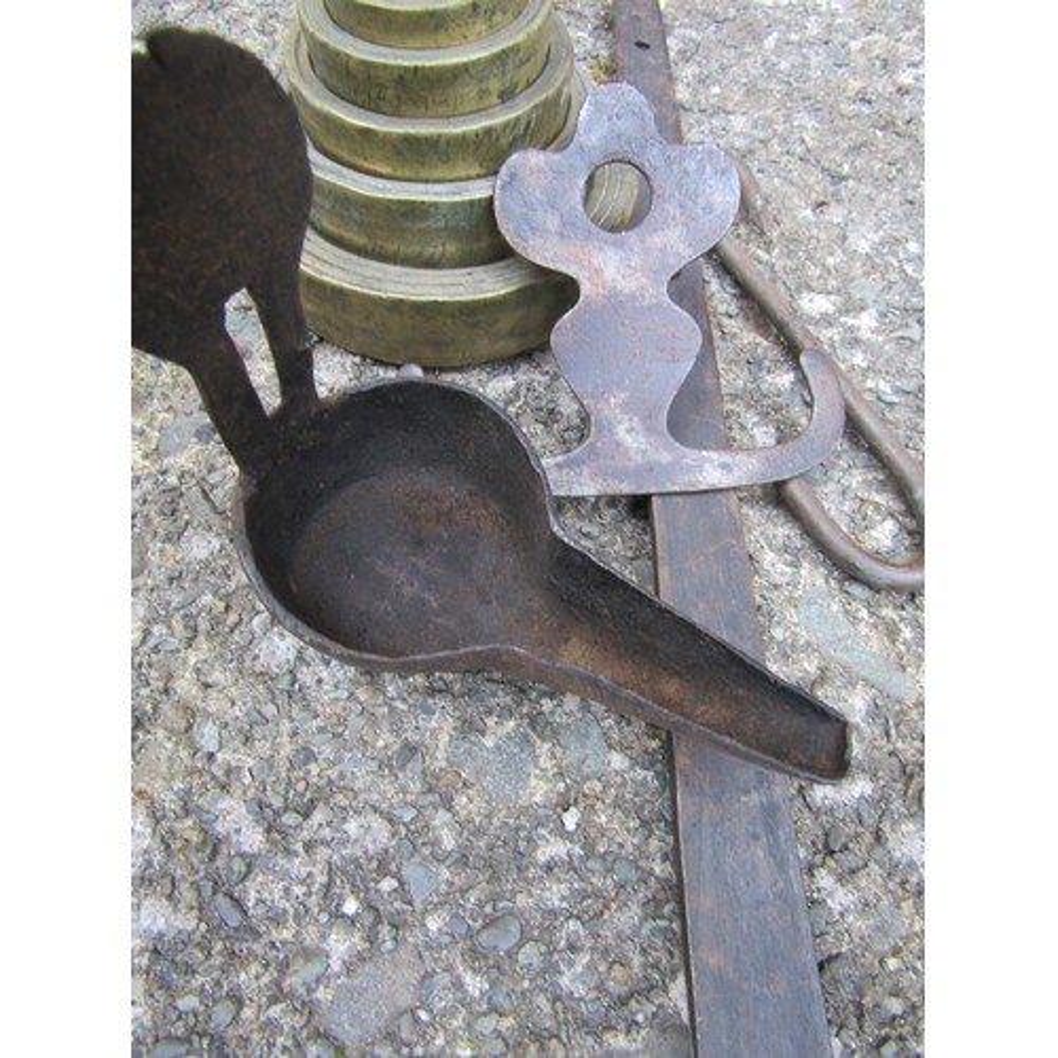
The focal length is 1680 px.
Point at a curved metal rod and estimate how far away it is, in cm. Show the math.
Location: (864, 430)
Edges: (728, 235), (906, 591)
Span in the image = sqrt((906 - 728)^2 + (591 - 235)^2) = 398 px
Real span ≈ 10.0 cm
Distance from the camera = focal length * real span / span in the image = 1680 * 10.0 / 398 = 42.2 cm
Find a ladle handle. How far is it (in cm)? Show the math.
Location: (684, 676)
Edges: (553, 591), (847, 767)
Span in the image = sqrt((847 - 553)^2 + (767 - 591)^2) = 343 px
Real span ≈ 7.5 cm
Distance from the camera = focal length * real span / span in the image = 1680 * 7.5 / 343 = 36.7 cm
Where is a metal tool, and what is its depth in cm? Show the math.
Location: (394, 455)
Edges: (134, 56), (826, 779)
Span in the image = sqrt((826 - 134)^2 + (779 - 56)^2) = 1001 px
Real span ≈ 22.6 cm
Distance from the camera = focal length * real span / span in the image = 1680 * 22.6 / 1001 = 37.9 cm
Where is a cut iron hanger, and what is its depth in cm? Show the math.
Location: (640, 309)
Edges: (589, 98), (703, 487)
Span in the image = sqrt((703 - 589)^2 + (487 - 98)^2) = 405 px
Real span ≈ 10.2 cm
Distance from the camera = focal length * real span / span in the image = 1680 * 10.2 / 405 = 42.3 cm
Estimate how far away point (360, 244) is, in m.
0.422
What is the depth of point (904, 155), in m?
0.513
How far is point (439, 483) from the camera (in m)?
0.407
